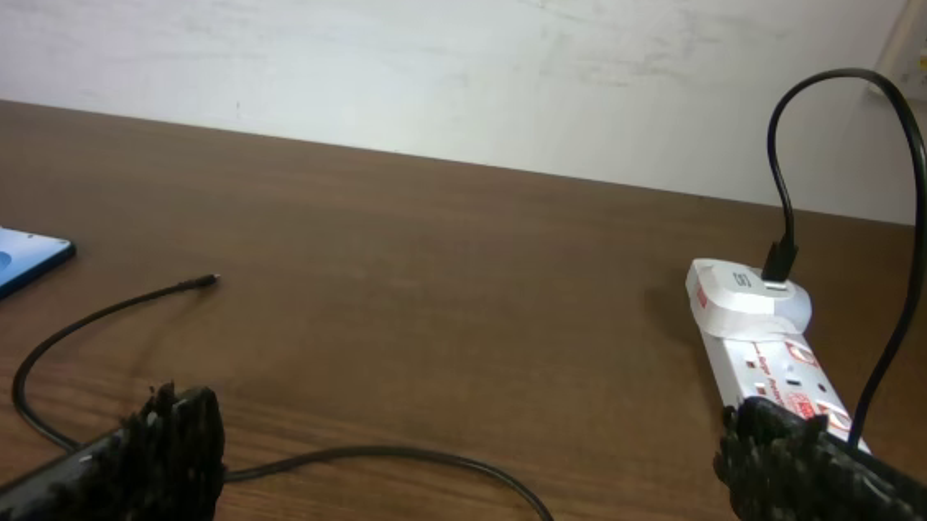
the phone left-right offset:
Left 13.6 inches
fingertip plane to the phone:
10.3 inches
